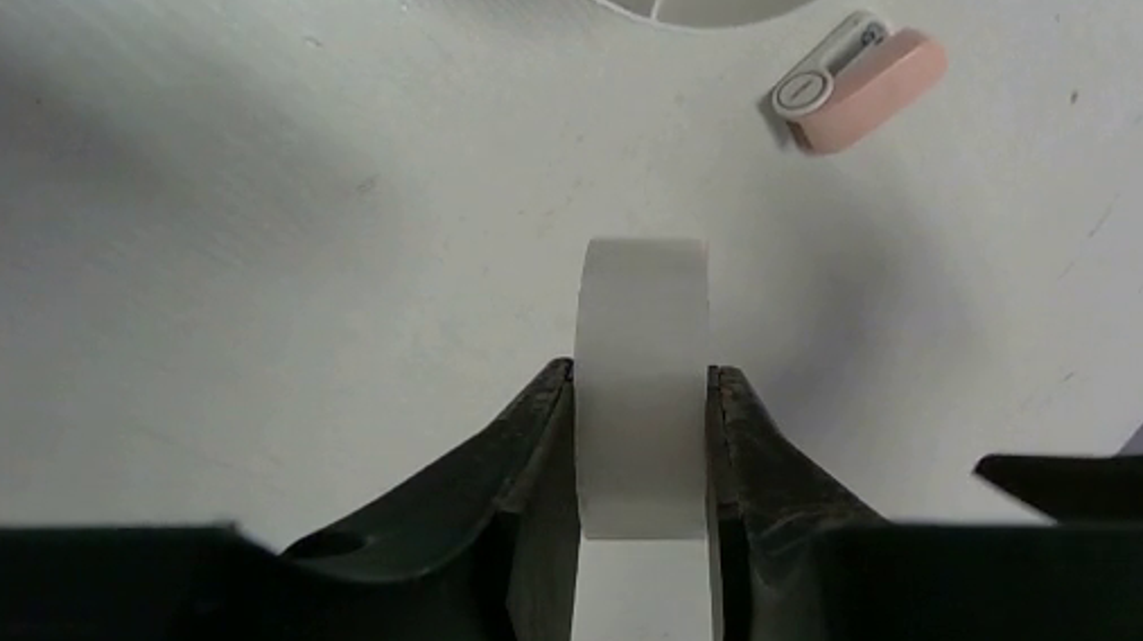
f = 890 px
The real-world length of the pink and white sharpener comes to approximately 61 millimeters.
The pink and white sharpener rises 39 millimeters from the tabletop.
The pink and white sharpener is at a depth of 349 millimeters.
